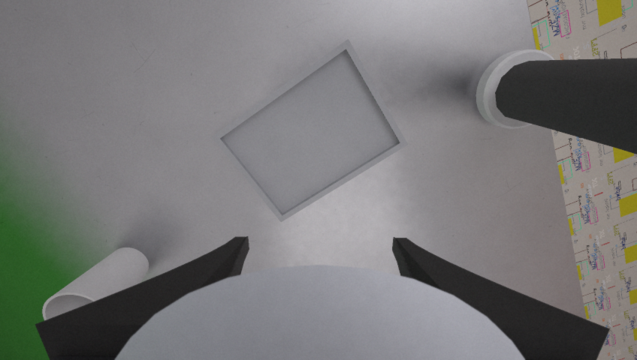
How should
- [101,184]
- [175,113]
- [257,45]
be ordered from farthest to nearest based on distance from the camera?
[101,184], [175,113], [257,45]

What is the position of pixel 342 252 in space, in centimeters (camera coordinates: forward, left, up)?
(44.3, -3.7, -10.9)

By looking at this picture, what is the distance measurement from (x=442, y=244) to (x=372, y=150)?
18.9 centimetres

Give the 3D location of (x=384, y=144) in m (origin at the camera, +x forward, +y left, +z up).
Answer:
(0.380, -0.085, 0.046)

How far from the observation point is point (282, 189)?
400mm

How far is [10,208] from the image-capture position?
1.332ft

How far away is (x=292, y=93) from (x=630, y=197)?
195.3cm

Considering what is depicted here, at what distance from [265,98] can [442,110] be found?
219 millimetres

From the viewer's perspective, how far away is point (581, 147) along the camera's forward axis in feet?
4.495

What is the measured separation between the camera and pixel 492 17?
33.3 centimetres

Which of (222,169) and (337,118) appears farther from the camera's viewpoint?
(222,169)

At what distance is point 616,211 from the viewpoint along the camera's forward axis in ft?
4.908

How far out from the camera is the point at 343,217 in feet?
1.383

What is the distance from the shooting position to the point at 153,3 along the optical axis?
0.321 m

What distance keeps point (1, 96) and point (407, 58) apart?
48.8 centimetres

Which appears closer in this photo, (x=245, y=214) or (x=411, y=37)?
(x=411, y=37)

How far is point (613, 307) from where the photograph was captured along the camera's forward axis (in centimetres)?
173.0

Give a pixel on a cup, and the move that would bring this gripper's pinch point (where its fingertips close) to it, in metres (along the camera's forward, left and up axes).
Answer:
(99,282), offset (0.248, 0.265, -0.101)
